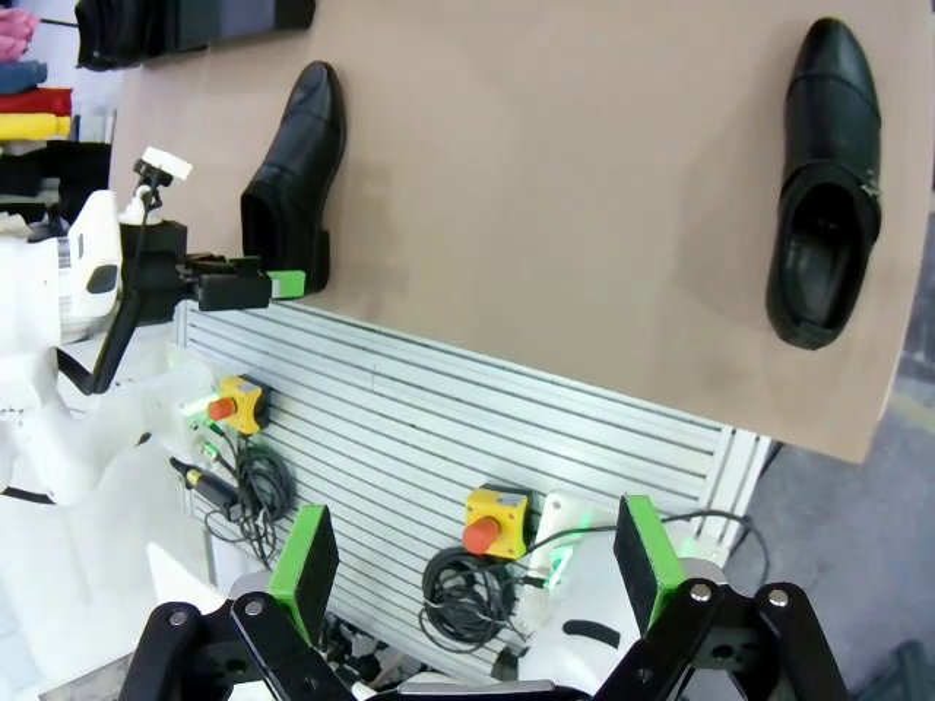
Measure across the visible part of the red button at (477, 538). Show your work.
Actual size ≈ 5.0 cm
Opposite edges: (467, 549), (496, 520)
Size in the image = sqrt((496 - 467)^2 + (549 - 520)^2) = 41 px
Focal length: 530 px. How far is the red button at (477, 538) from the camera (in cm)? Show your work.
Depth = focal length * actual size / size in the image = 530 * 5.0 / 41 = 64.6 cm
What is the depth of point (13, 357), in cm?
30.1
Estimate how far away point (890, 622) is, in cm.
104.6
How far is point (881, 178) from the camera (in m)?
0.323
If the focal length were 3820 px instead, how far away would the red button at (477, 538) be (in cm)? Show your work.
Depth = focal length * actual size / size in the image = 3820 * 5.0 / 41 = 465.9 cm
